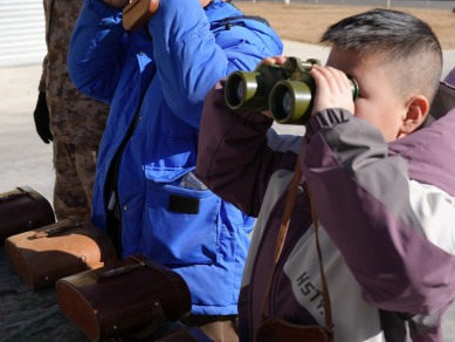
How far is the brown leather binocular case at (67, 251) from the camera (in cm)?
198.9
